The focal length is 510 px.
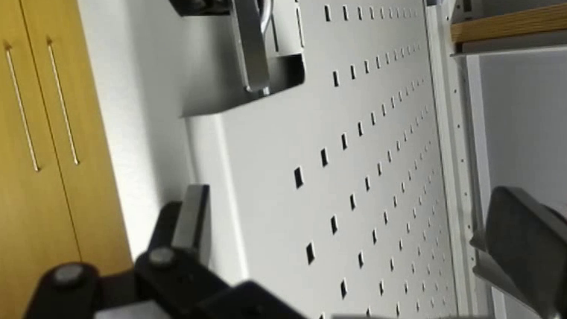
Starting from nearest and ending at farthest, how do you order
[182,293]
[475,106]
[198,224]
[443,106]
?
[182,293] < [198,224] < [475,106] < [443,106]

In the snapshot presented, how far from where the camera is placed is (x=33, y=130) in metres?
2.721

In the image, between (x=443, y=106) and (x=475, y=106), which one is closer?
(x=475, y=106)

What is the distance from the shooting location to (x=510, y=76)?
609 millimetres

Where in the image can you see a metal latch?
[242, 5]

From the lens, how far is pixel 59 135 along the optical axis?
2.748 meters

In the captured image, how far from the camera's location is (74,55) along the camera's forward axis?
268.6 cm

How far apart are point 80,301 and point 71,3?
290.0 cm

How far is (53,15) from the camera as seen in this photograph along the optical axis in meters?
2.631

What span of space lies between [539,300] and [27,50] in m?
2.957

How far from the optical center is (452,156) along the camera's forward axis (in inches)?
30.05

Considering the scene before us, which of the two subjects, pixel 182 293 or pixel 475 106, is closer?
pixel 182 293

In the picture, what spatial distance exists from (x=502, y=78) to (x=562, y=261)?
1.803ft

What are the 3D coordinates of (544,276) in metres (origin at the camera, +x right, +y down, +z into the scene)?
(0.065, 0.029, 0.134)

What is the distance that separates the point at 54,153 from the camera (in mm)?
2763

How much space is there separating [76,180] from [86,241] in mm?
360

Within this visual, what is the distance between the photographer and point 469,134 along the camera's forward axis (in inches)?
28.49

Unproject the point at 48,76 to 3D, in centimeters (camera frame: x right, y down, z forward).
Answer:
(-128.6, -45.4, 268.1)
